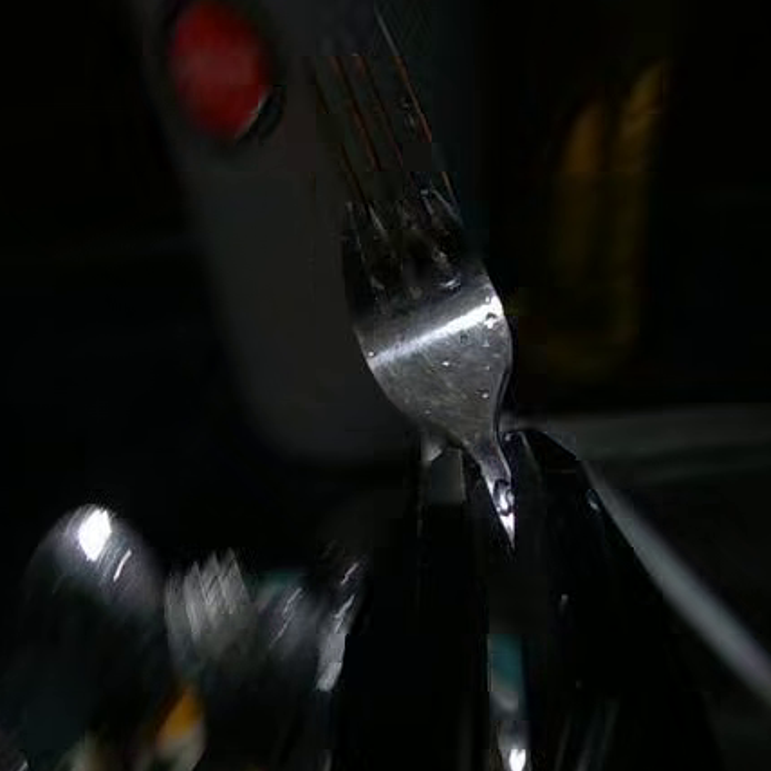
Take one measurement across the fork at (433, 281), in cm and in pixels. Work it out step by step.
Actual size ~ 2.1 cm
Endpoints: (353, 314), (480, 263)
Size in the image = sqrt((480 - 353)**2 + (314 - 263)**2) = 137 px
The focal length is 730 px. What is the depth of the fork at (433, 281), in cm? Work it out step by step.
Depth = focal length * actual size / size in the image = 730 * 2.1 / 137 = 11.2 cm
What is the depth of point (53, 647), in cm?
19.2
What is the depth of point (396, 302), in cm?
11.3
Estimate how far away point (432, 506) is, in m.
0.083
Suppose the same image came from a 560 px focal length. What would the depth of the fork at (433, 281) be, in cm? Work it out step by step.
Depth = focal length * actual size / size in the image = 560 * 2.1 / 137 = 8.6 cm
